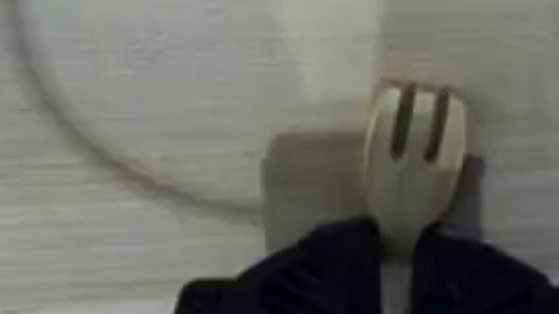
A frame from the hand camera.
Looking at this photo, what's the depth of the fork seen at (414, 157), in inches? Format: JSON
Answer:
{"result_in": 7.8}
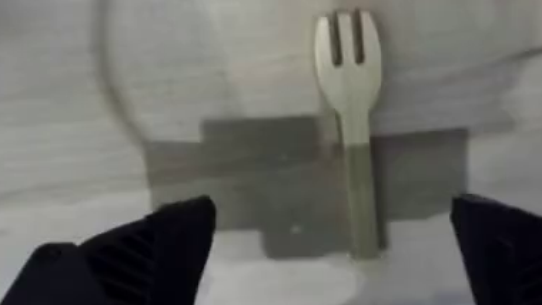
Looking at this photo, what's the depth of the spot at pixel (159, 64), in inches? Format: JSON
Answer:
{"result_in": 8.3}
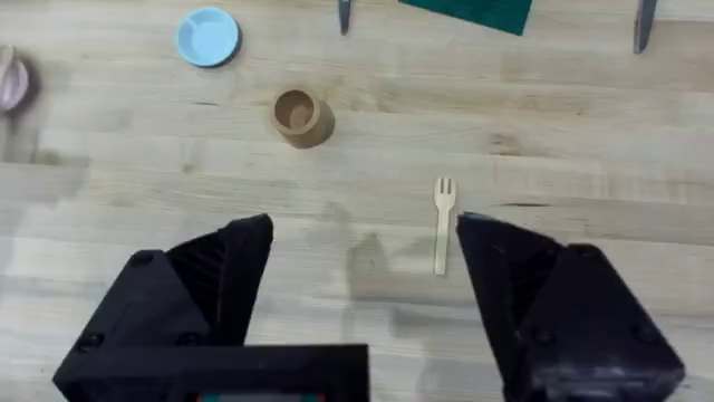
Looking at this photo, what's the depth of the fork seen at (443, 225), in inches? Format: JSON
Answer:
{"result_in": 18.6}
